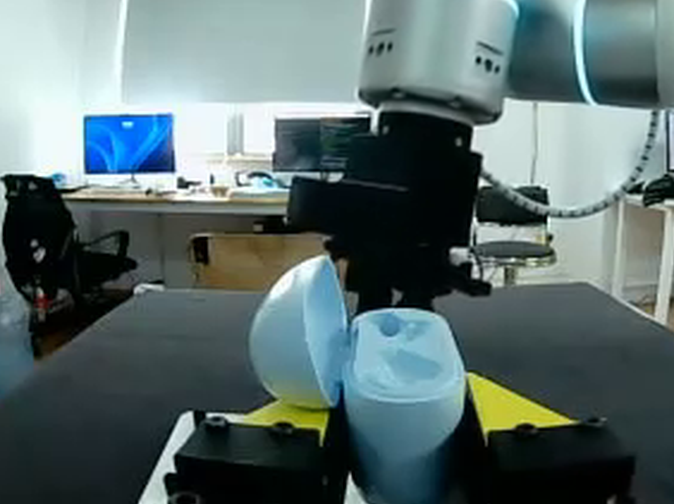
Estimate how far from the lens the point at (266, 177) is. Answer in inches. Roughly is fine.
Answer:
I'd estimate 108 inches.
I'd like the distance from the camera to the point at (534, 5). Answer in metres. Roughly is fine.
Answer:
Estimated at 0.29 metres.
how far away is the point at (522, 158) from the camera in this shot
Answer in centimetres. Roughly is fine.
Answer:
The depth is 281 centimetres.
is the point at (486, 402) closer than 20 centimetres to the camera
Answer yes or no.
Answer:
Yes.
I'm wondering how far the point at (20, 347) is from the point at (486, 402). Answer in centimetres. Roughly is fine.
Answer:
It's about 202 centimetres.
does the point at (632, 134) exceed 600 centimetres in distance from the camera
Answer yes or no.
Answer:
No.
